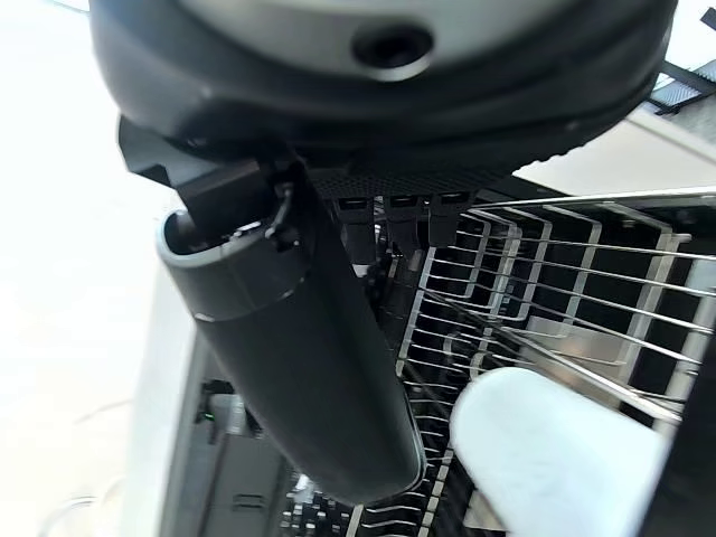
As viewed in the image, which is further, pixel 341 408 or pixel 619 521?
pixel 619 521

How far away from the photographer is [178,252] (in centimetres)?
6.1

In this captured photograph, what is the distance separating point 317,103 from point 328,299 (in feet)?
0.12

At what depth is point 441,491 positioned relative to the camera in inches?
16.85

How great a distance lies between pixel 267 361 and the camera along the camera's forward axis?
0.227 feet

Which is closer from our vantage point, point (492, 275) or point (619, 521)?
point (619, 521)

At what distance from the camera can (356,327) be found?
0.07 m

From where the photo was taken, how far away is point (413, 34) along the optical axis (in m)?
0.04

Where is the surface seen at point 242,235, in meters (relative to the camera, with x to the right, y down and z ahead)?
(-0.020, -0.008, 0.058)

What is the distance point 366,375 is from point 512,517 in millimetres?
149

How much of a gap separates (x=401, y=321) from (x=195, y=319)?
341mm

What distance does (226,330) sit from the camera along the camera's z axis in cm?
6.5

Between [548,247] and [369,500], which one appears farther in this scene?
[548,247]

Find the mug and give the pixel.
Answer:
(547, 464)

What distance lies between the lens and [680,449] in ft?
0.31

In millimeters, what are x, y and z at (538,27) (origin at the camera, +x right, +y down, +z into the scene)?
(21, -30, 40)

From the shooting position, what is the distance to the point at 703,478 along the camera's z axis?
0.304 feet

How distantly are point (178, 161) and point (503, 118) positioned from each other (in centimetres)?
5.1
